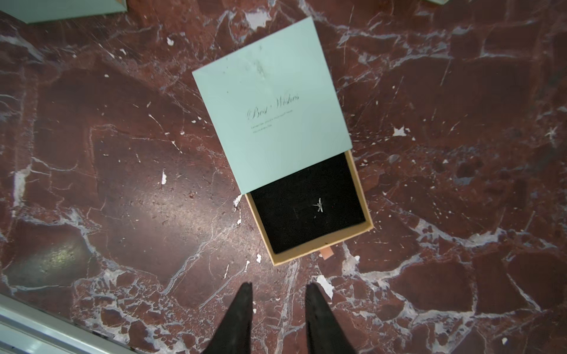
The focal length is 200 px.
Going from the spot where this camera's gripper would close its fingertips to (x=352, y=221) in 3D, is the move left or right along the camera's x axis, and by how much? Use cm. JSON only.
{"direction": "right", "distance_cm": 6.5}

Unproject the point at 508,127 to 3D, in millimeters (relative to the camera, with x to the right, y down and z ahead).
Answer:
(213, -43, 183)

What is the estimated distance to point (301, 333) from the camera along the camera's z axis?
0.700ft

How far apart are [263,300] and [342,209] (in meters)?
0.123

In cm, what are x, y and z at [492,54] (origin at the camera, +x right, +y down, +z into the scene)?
(18.9, -10.1, 17.4)

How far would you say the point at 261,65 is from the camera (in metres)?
0.143

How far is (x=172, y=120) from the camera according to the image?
184 millimetres

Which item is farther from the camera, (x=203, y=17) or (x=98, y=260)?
(x=98, y=260)

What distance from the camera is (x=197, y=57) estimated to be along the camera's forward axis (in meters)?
0.176

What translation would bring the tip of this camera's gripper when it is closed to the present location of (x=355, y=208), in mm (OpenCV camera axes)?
(66, -26, 75)

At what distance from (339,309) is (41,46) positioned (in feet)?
1.194

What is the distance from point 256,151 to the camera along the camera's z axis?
0.151m

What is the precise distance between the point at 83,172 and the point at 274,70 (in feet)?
0.661

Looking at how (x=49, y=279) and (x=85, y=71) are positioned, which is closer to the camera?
(x=85, y=71)

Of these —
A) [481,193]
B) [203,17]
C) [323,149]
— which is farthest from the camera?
[481,193]

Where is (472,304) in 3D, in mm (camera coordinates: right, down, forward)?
(205, 124, 208)

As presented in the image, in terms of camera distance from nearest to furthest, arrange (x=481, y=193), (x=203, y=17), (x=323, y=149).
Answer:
(x=323, y=149), (x=203, y=17), (x=481, y=193)

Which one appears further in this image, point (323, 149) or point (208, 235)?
point (208, 235)

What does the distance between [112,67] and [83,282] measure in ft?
0.668

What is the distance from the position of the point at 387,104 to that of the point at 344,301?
0.186m

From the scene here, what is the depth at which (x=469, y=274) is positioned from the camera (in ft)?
0.668

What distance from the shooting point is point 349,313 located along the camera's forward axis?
210 millimetres

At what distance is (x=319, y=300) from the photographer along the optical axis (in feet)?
0.262

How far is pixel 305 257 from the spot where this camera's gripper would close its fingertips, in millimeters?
113

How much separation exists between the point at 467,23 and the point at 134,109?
30.2cm

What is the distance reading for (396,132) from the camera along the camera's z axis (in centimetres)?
18.4

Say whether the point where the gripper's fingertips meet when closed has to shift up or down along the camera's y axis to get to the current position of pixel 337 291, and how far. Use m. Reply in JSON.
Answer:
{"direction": "down", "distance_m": 0.059}
